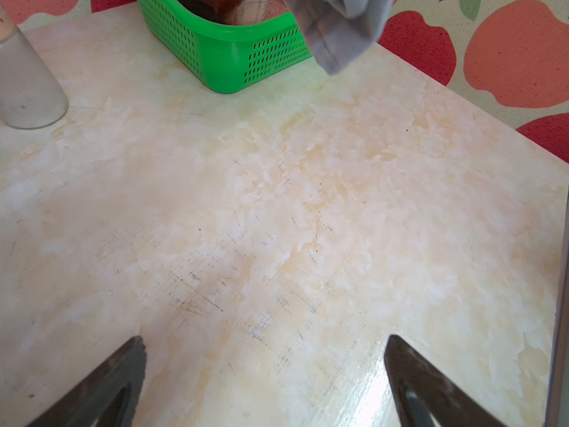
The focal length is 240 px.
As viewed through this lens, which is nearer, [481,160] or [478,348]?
[478,348]

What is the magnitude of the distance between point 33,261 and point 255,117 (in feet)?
0.879

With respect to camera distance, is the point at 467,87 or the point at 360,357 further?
the point at 467,87

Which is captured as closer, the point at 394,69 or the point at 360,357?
the point at 360,357

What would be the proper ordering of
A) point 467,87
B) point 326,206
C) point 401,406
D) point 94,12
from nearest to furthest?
point 401,406, point 326,206, point 94,12, point 467,87

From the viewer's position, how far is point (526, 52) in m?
0.442

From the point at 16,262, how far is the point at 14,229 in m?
0.031

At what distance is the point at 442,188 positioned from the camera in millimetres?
342

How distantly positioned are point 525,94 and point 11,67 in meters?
0.737

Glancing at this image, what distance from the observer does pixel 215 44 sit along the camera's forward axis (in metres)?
0.265

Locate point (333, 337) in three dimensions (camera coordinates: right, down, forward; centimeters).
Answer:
(4.2, 10.2, 21.9)

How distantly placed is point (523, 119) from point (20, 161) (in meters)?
0.771

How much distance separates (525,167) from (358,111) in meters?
0.275

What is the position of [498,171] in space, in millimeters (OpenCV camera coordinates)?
(316, -59, 387)

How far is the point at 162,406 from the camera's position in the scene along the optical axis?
0.168 meters

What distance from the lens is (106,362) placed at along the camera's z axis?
0.243 ft

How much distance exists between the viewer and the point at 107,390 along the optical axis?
0.069 metres

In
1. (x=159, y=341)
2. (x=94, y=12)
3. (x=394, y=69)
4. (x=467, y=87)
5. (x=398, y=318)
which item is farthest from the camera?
(x=467, y=87)

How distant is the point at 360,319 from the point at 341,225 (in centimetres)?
9.1

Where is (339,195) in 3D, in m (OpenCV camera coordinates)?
(0.064, -0.020, 0.294)

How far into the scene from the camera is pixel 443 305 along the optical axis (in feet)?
0.857

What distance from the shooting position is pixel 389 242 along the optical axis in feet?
0.922

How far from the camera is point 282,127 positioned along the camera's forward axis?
32.5 cm
